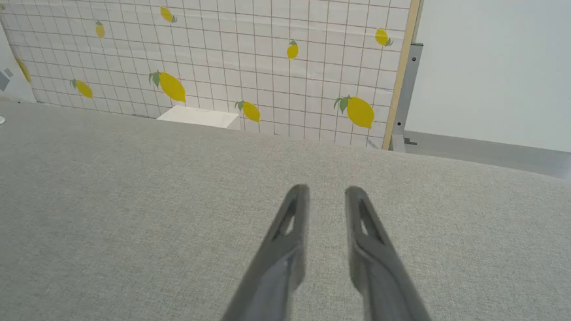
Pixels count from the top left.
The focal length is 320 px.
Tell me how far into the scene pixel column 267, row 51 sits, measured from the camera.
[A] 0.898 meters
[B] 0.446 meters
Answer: A
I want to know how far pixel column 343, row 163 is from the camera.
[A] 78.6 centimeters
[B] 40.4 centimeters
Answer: B
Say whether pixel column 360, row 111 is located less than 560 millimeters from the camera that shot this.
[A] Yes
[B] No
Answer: B
